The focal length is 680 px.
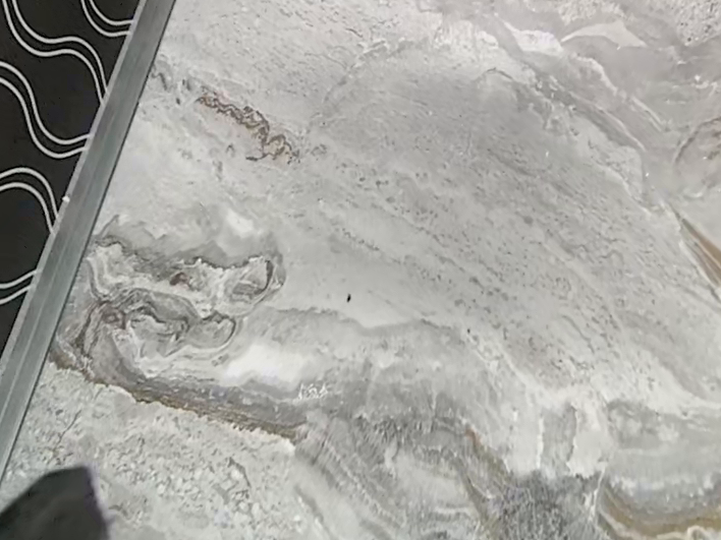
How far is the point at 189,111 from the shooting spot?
0.366 m

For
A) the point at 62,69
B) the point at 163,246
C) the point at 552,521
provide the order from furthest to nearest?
the point at 62,69, the point at 163,246, the point at 552,521

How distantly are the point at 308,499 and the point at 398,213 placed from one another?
11.3 centimetres

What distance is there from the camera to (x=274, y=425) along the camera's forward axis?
0.987 ft

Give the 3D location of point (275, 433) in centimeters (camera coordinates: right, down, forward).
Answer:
(-3.3, 5.8, 30.0)

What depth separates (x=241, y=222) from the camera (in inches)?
13.20

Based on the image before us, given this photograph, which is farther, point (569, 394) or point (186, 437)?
point (186, 437)

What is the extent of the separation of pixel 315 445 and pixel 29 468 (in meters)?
0.130

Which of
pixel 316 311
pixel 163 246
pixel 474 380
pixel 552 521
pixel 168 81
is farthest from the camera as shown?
pixel 168 81

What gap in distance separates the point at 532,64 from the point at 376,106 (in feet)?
0.256

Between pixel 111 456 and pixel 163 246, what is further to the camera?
pixel 163 246

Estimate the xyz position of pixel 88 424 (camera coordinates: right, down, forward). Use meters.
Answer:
(-0.116, 0.058, 0.329)

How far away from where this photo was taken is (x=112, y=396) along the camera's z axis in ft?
1.080

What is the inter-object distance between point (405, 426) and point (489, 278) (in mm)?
64

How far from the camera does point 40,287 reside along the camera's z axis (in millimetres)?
410

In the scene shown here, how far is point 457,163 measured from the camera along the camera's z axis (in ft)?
1.008

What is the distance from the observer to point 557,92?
11.86 inches

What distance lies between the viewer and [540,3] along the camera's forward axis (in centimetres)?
31.7

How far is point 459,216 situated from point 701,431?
12.0cm

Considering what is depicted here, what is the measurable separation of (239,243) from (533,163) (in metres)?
0.140

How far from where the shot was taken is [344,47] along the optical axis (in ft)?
1.140

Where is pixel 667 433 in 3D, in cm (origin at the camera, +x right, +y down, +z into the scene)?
(11.0, 5.3, 25.0)
